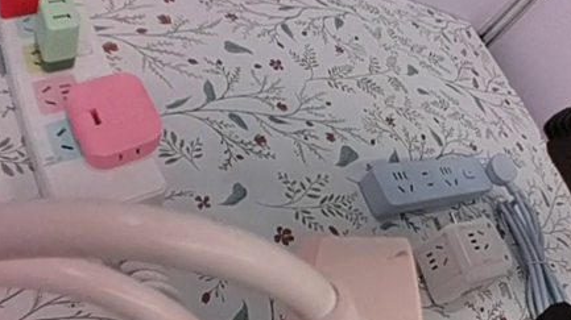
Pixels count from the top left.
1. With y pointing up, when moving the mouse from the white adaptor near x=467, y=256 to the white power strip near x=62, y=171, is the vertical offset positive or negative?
positive
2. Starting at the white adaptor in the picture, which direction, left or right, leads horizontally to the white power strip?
left
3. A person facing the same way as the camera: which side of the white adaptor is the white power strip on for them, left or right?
left
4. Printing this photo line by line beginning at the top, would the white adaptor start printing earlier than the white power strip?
no
